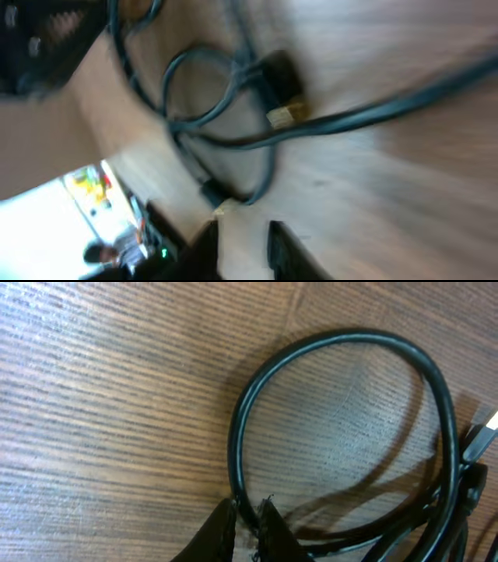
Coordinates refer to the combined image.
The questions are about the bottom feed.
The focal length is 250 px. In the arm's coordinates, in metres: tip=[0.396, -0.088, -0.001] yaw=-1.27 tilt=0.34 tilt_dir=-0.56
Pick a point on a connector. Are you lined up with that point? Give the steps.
Connector: pixel (483, 430)
Spot straight below the gripper: (243, 504)
Gap right in the image ≈ 0.118 m
Gap up in the image ≈ 0.023 m
Image right, in the arm's axes = (cos(yaw), sin(yaw)) = (cos(-1.27), sin(-1.27)) = (0.296, -0.955)
Image up, in the arm's axes = (-sin(yaw), cos(yaw)) = (0.955, 0.296)
Move = gap right · image right + gap up · image up = 0.118 · (0.296, -0.955) + 0.023 · (0.955, 0.296) = (0.057, -0.106) m
Goal = tip + move = (0.396, -0.088) + (0.057, -0.106) = (0.453, -0.194) m
Distance to move = √(0.057² + (-0.106)²) = 0.120 m
Lined up (within 0.02 m)? 0.120 ≥ 0.02, so no
